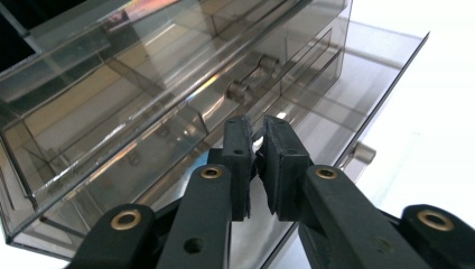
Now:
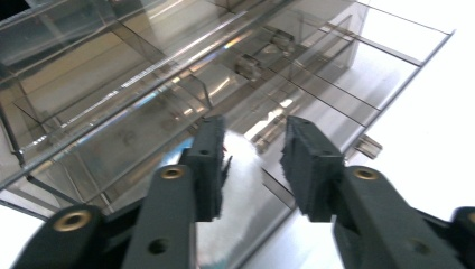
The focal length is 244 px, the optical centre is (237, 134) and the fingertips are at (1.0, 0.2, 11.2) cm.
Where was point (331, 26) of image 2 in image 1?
[315, 40]
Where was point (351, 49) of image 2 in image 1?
[338, 60]
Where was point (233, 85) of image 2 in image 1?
[226, 110]
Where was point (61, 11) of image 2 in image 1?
[59, 49]
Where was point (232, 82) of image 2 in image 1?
[225, 107]
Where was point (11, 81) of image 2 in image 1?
[17, 123]
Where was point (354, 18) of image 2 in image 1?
[335, 31]
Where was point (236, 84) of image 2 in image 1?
[229, 109]
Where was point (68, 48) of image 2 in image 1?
[71, 86]
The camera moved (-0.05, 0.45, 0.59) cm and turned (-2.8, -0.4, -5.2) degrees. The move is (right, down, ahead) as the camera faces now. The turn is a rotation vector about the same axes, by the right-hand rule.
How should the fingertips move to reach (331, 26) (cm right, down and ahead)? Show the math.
In image 1: (315, 40)
Lens distortion: small
Corrected for the turn = (315, 40) rotated by (2.8, 0.4, 5.2) degrees = (327, 34)
Parallax in y = 34 - 26 = 8 px, too small to triangulate
Estimated depth: about 16.5 cm
Right of the camera = (x - centre x) * depth / focal length = (331 - 237) * 16.5 / 244 = 6.4 cm
Down from the camera = (y - centre y) * depth / focal length = (26 - 134) * 16.5 / 244 = -7.3 cm
From the fingertips = (right, down, depth) - fingertips = (6.4, -7.3, 16.5) - (1.0, 0.2, 11.2) = (5.4, -7.5, 5.3) cm
Between the fingers? no
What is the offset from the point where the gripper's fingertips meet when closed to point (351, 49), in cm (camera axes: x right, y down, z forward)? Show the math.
In image 1: (338, 60)
Lens distortion: small
Corrected for the turn = (338, 60) rotated by (2.8, 0.4, 5.2) degrees = (349, 56)
Parallax in y = 56 - 49 = 7 px, too small to triangulate
Estimated depth: about 20.6 cm
Right of the camera = (x - centre x) * depth / focal length = (351 - 237) * 20.6 / 244 = 9.6 cm
Down from the camera = (y - centre y) * depth / focal length = (49 - 134) * 20.6 / 244 = -7.2 cm
From the fingertips = (right, down, depth) - fingertips = (9.6, -7.2, 20.6) - (1.0, 0.2, 11.2) = (8.6, -7.4, 9.4) cm
Between the fingers? no
